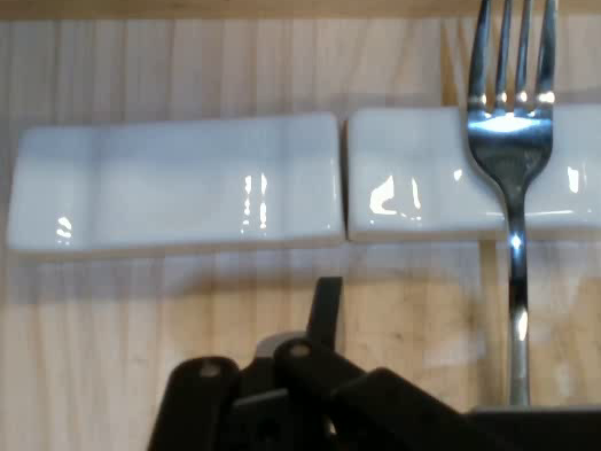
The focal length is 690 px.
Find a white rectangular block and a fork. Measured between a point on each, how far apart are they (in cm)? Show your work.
White rectangular block: at (250, 181), depth ~ 21.9 cm
Fork: at (510, 141), depth ~ 21.3 cm
Difference in the image plane ~ 8.2 cm
Depth difference = 21.9 - 21.3 = 0.6 cm
Total distance = sqrt(difference in the image plane**2 + depth difference**2) = sqrt(8.2**2 + 0.6**2) = 8.2 cm
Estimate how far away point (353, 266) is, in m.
0.233
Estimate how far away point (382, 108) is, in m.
0.228
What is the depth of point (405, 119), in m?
0.225
